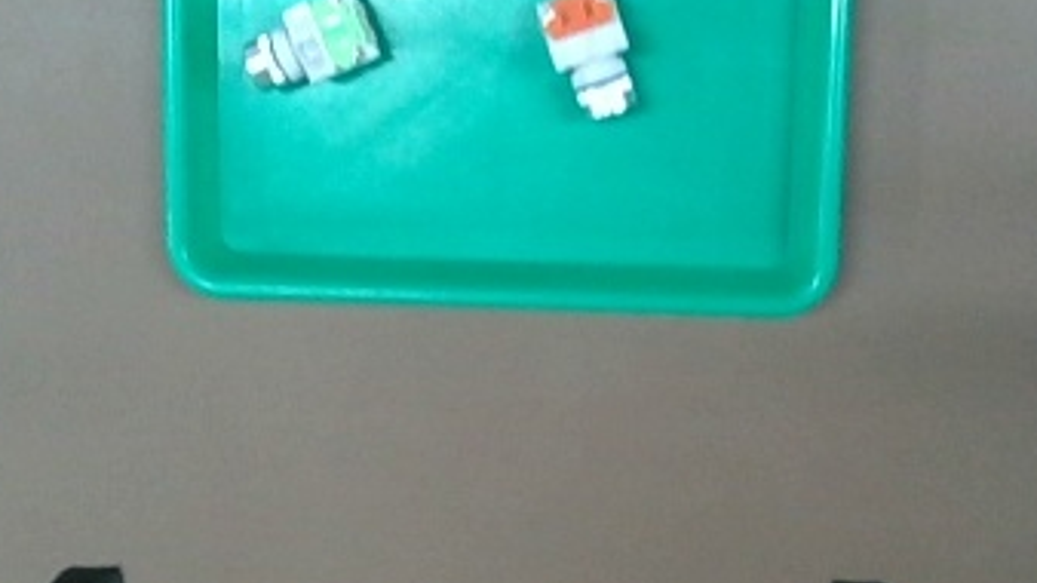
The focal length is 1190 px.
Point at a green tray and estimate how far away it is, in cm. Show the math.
Position in the image: (443, 173)
Endpoints: (165, 48), (846, 54)
Size in pixels = √((846 − 165)² + (54 − 48)²) = 681 px
True size ≈ 33.6 cm
Distance from the camera = focal length × true size / size in pixels = 1190 × 33.6 / 681 = 58.7 cm
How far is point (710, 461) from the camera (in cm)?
62.3
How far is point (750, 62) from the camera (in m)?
0.596
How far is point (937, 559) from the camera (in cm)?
62.3
